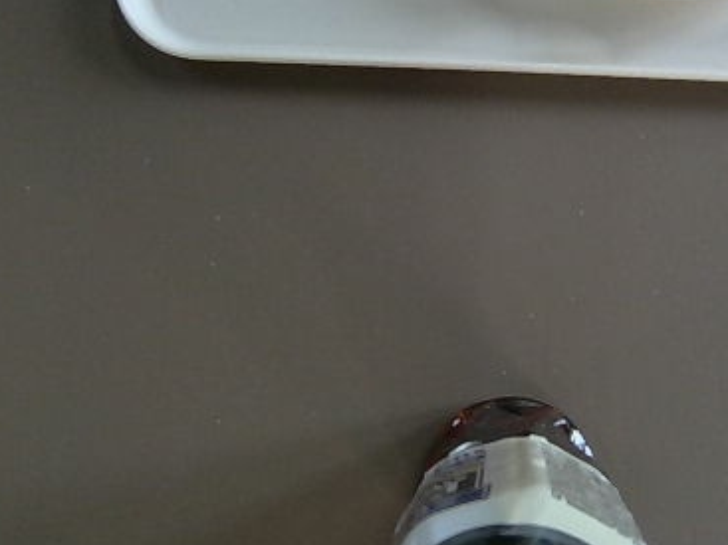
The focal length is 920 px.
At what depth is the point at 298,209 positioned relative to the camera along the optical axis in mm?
361

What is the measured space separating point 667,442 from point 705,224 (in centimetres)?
8.4

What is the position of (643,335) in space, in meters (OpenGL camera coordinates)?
(0.106, -0.024, -0.340)

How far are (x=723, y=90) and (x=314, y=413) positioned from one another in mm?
200

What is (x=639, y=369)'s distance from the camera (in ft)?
1.11

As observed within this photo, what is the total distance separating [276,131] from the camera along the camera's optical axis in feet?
1.19

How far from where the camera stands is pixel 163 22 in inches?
14.45

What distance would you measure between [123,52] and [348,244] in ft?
0.39

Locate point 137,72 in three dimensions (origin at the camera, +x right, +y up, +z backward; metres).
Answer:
(-0.089, 0.080, -0.372)

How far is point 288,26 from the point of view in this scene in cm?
36.1

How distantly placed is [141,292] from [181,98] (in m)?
0.08

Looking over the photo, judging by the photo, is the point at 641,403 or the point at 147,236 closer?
the point at 641,403

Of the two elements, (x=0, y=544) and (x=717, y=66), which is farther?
(x=0, y=544)

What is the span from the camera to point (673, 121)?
340mm

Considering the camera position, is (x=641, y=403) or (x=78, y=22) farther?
(x=78, y=22)

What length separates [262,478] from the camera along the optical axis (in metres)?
0.36

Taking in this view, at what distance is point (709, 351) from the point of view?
0.34 m

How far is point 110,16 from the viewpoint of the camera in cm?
37.4

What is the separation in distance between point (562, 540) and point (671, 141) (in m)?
0.21

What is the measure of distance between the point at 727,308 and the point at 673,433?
0.168ft

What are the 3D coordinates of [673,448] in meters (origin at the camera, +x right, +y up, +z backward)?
(0.116, -0.066, -0.337)
